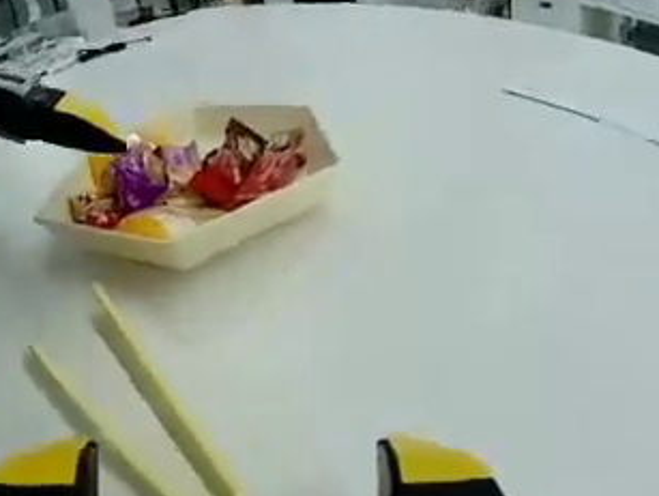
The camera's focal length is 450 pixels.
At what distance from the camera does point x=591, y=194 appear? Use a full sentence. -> From the viewpoint of this photo, point x=591, y=194 is 0.293 m away.
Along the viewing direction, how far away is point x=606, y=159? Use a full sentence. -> Seen from the camera, point x=606, y=159 lies at a depth of 0.338 m.
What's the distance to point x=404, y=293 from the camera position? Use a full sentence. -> From the viewpoint of this photo, point x=404, y=293 is 0.225 m away.
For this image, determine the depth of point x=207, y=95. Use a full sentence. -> Point x=207, y=95 lies at roughly 0.534 m from the camera.
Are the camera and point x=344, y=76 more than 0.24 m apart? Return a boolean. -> True
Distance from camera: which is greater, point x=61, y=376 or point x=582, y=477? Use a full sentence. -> Between point x=61, y=376 and point x=582, y=477, the more distant from the lens is point x=61, y=376.
